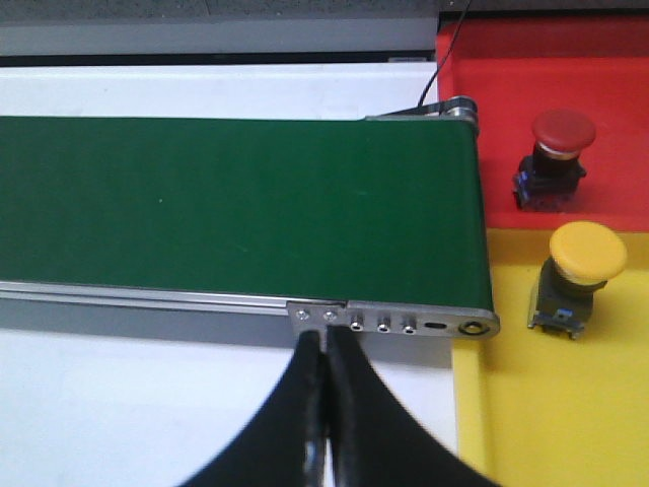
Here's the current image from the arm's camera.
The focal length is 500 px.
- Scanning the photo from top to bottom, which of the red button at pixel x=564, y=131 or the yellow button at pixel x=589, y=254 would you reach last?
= the yellow button
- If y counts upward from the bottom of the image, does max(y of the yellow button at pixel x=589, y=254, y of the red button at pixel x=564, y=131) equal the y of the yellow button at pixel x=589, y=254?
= no
